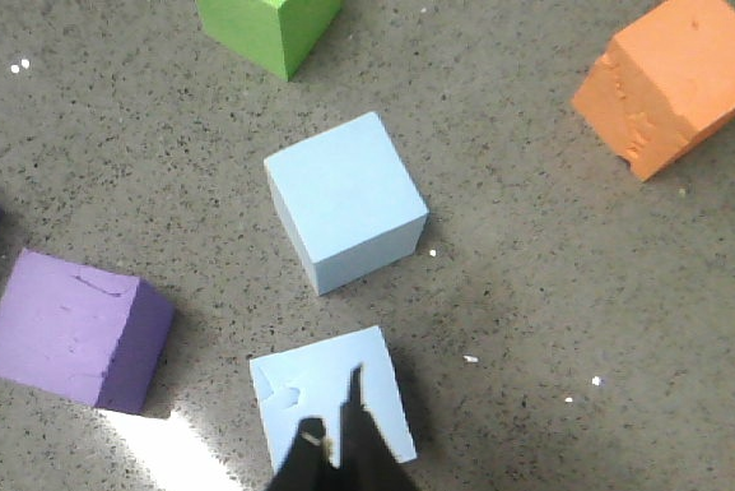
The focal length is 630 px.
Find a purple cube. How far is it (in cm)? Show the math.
Pixel: (77, 332)
Edges: (57, 393), (95, 269)
Span in pixels = sqrt((95 - 57)^2 + (393 - 269)^2) = 130 px
True span ≈ 5.6 cm
Distance = focal length * true span / span in pixels = 630 * 5.6 / 130 = 27.1 cm
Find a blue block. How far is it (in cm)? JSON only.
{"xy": [350, 209], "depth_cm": 28.9}
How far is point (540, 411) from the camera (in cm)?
32.5
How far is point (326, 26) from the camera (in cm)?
38.0
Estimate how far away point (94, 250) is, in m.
0.349
